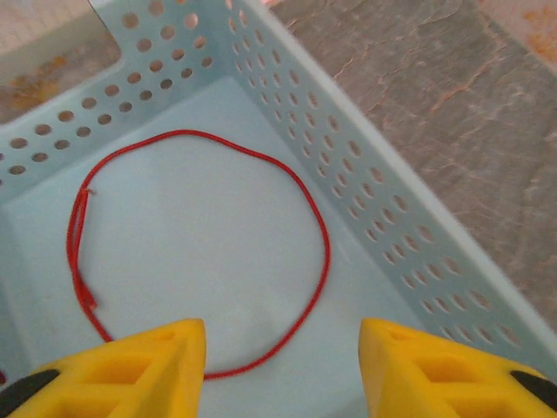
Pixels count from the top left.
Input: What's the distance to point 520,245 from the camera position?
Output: 20 cm
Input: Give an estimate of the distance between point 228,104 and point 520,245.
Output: 20 cm
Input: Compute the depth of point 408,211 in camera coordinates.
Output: 13 cm
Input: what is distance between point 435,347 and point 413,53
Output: 23 cm
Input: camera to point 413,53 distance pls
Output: 24 cm
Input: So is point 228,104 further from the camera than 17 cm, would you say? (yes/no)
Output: Yes
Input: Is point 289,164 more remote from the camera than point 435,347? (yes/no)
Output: Yes
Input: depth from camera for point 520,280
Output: 19 cm
